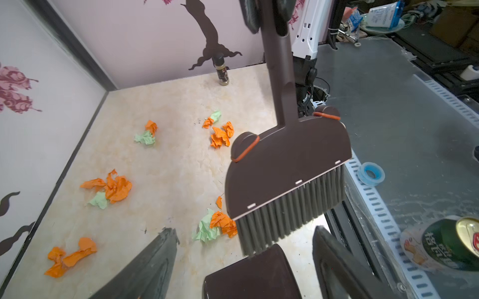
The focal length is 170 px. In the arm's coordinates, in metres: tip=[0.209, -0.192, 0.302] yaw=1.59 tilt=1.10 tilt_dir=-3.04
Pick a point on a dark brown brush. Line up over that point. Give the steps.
Dark brown brush: at (285, 165)
Going straight down, the gripper lands at: (255, 253)
Error right in the image ≈ 0.036 m
Error up in the image ≈ 0.062 m
Image right, in the arm's axes = (cos(yaw), sin(yaw)) = (cos(1.59), sin(1.59)) = (-0.019, 1.000)
Image up, in the arm's axes = (-sin(yaw), cos(yaw)) = (-1.000, -0.019)
Move = error right * image right + error up * image up = 0.036 * (-0.019, 1.000) + 0.062 * (-1.000, -0.019) = (-0.063, 0.035) m
New position = tip + move = (0.209, -0.192) + (-0.063, 0.035) = (0.146, -0.157) m
Distance to move = sqrt((-0.063)^2 + 0.035^2) = 0.072 m
Lined up already (within 0.02 m)? 0.072 >= 0.02, so no
